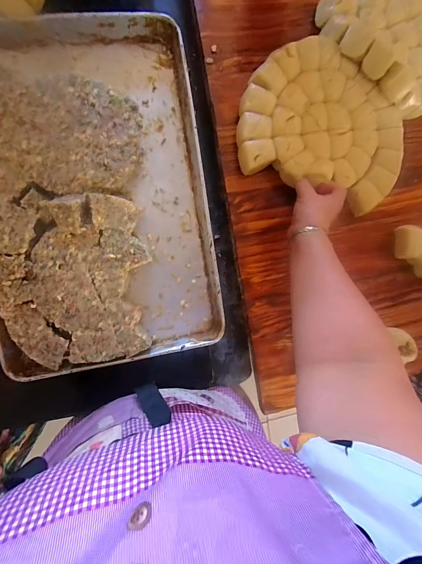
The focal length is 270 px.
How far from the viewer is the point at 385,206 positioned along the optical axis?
0.616 meters

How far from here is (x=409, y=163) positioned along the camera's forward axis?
0.603m

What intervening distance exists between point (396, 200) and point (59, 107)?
0.696 m

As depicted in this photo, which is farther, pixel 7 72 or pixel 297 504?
pixel 7 72

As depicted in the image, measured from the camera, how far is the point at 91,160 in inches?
18.61

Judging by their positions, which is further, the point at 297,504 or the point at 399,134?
the point at 399,134

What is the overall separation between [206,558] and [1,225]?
533mm

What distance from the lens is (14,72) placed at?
449 millimetres

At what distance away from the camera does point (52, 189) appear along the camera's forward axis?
1.537 feet

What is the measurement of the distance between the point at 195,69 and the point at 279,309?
1.691 ft

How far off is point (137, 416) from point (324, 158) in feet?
1.744

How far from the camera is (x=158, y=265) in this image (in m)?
0.557

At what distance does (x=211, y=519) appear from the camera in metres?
0.169

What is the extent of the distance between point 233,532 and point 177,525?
3.4 centimetres

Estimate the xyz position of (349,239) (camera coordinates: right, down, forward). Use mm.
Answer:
(306, -93, 602)

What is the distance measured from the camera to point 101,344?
492 mm

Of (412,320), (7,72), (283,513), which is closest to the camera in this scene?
(283,513)

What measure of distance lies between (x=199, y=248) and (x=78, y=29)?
1.455 ft

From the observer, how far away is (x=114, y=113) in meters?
0.477

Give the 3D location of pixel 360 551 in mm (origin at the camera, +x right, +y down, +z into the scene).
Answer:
(83, 150, 152)

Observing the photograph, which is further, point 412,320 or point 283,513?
point 412,320

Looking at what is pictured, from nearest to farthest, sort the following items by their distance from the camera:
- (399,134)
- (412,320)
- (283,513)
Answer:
(283,513) < (399,134) < (412,320)

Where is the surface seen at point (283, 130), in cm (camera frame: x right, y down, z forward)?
(13.2, -27.6, 49.7)
